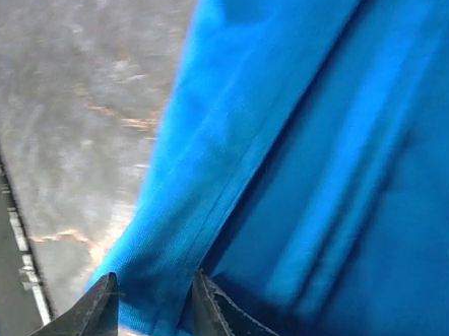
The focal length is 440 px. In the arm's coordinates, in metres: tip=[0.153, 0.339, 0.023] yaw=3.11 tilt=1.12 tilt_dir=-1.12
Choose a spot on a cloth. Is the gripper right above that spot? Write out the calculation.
Cloth: pixel (369, 184)
Going straight down, the gripper lands at: (165, 282)
Gap right in the picture ≈ 0.064 m
Gap up in the picture ≈ 0.029 m
Picture right, in the arm's axes = (cos(yaw), sin(yaw)) = (cos(3.11), sin(3.11)) = (-1.000, 0.032)
Picture up, in the arm's axes = (-sin(yaw), cos(yaw)) = (-0.032, -1.000)
Move = gap right × picture right + gap up × picture up = 0.064 × (-1.000, 0.032) + 0.029 × (-0.032, -1.000) = (-0.065, -0.027) m
New position = tip + move = (0.153, 0.339) + (-0.065, -0.027) = (0.088, 0.312) m
Length of the move = √((-0.065)² + (-0.027)²) = 0.070 m
Lined up (within 0.02 m)? 0.070 ≥ 0.02, so no
